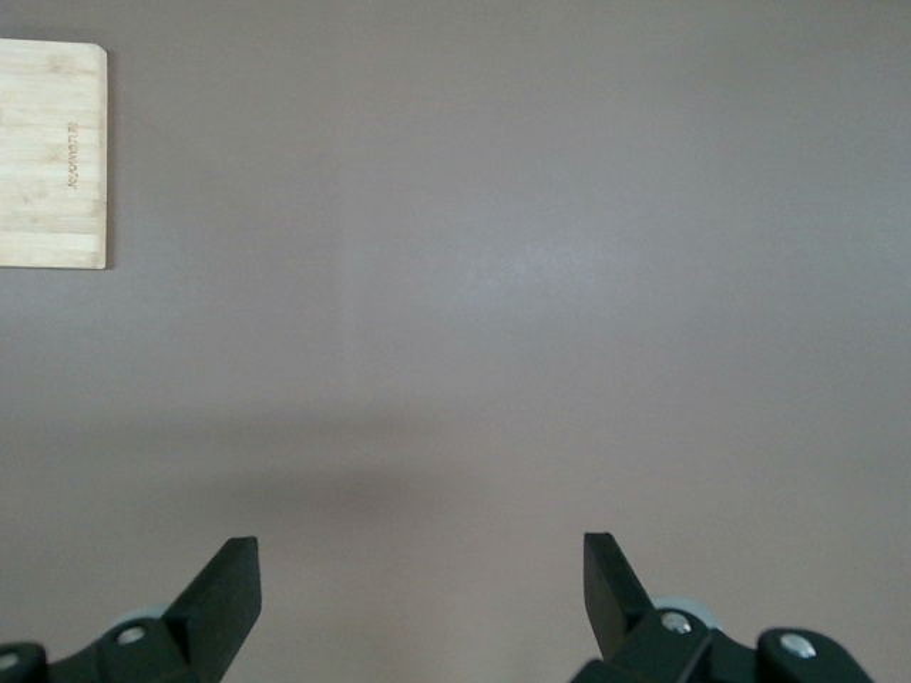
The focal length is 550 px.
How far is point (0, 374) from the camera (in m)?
0.61
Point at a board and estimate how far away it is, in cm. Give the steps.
Pixel: (51, 81)
Edge pixels: (54, 43), (54, 266)
Apparent size = 266 - 43 = 223 px
Physical size ≈ 23.9 cm
Depth = focal length × physical size / apparent size = 550 × 23.9 / 223 = 58.9 cm
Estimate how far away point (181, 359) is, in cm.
61.4
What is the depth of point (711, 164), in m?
0.63
